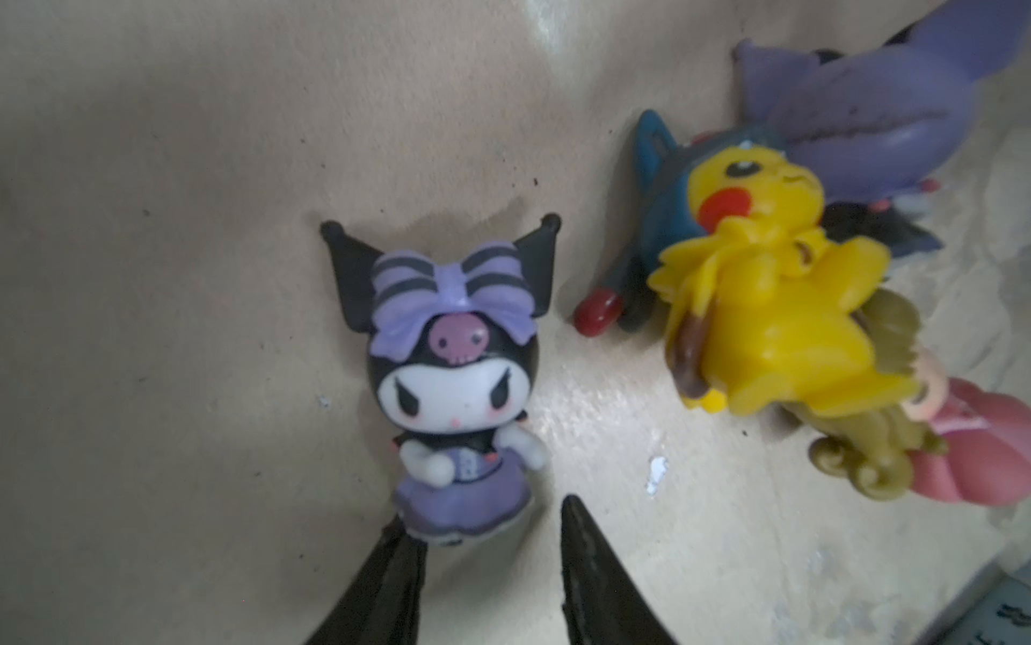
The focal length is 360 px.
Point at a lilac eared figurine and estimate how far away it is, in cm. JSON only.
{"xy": [445, 319], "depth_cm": 6.7}
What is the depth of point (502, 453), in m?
0.078
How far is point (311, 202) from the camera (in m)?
0.092
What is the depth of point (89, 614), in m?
0.089
